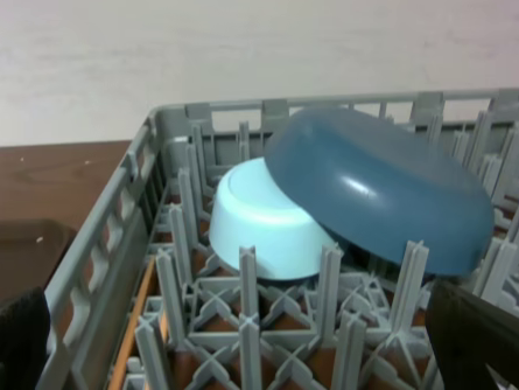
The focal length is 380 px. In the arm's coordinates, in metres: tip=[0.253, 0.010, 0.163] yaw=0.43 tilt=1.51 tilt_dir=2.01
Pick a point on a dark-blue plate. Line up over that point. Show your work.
Dark-blue plate: at (377, 186)
Spot straight below the gripper: below the picture
Error right in the picture: about 0.089 m
Error up in the picture: about 0.154 m
Picture right, in the arm's axes = (cos(yaw), sin(yaw)) = (cos(0.43), sin(0.43)) = (0.909, 0.417)
Picture up, in the arm's axes = (-sin(yaw), cos(yaw)) = (-0.417, 0.909)
Move = error right * picture right + error up * picture up = 0.089 * (0.909, 0.417) + 0.154 * (-0.417, 0.909) = (0.017, 0.177) m
New position = tip + move = (0.253, 0.010) + (0.017, 0.177) = (0.270, 0.187) m
Distance to move = sqrt(0.017^2 + 0.177^2) = 0.178 m
Already lined up (within 0.02 m)? 0.178 >= 0.02, so no
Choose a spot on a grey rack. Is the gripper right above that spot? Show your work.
Grey rack: at (104, 250)
Spot straight below the gripper: below the picture
Error right in the picture: about -0.100 m
Error up in the picture: about 0.142 m
Picture right, in the arm's axes = (cos(yaw), sin(yaw)) = (cos(0.43), sin(0.43)) = (0.909, 0.417)
Picture up, in the arm's axes = (-sin(yaw), cos(yaw)) = (-0.417, 0.909)
Move = error right * picture right + error up * picture up = -0.100 * (0.909, 0.417) + 0.142 * (-0.417, 0.909) = (-0.150, 0.087) m
New position = tip + move = (0.253, 0.010) + (-0.150, 0.087) = (0.103, 0.097) m
Distance to move = sqrt((-0.150)^2 + 0.087^2) = 0.173 m
Lined up (within 0.02 m)? 0.173 >= 0.02, so no
